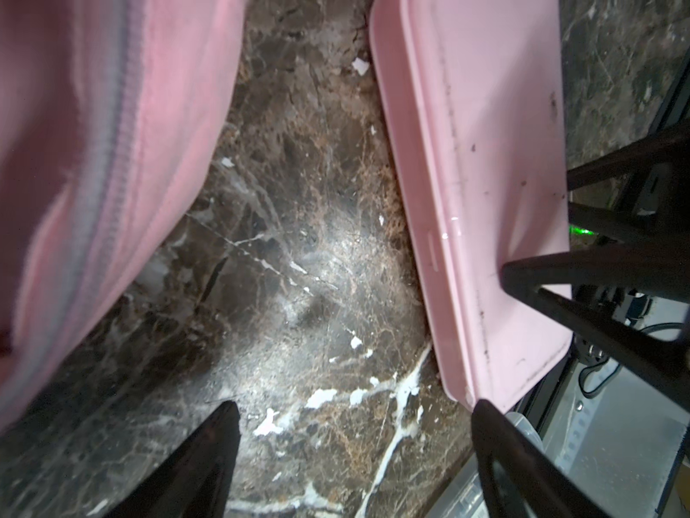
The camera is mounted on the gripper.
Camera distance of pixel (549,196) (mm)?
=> 143 mm
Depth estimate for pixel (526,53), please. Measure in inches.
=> 5 in
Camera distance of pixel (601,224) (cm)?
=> 16 cm
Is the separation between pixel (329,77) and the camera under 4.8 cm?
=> No
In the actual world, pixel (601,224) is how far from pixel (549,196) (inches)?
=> 2 in
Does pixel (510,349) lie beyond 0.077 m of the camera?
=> Yes
